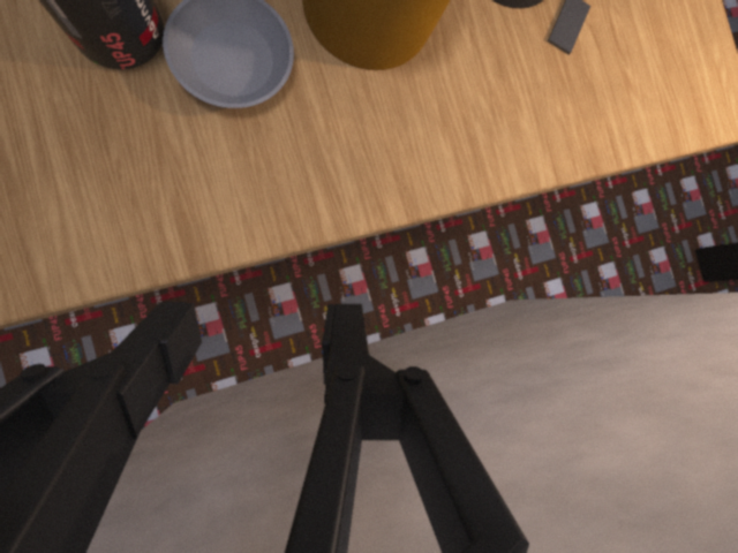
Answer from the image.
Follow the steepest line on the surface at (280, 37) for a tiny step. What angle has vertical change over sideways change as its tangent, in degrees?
49°
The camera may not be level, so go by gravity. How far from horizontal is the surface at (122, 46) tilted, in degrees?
90°
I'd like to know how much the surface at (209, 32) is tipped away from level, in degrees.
2°
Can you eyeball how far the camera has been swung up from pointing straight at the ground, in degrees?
12°
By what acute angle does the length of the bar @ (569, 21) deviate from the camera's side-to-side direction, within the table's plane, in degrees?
65°
